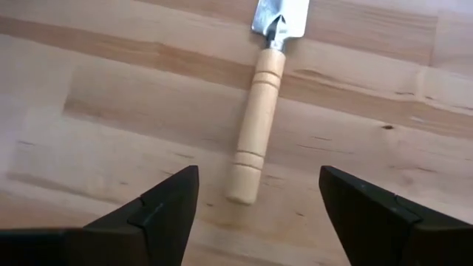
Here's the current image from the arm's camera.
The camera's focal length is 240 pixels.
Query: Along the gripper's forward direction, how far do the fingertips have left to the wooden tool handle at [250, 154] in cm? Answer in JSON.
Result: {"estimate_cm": 4.1}
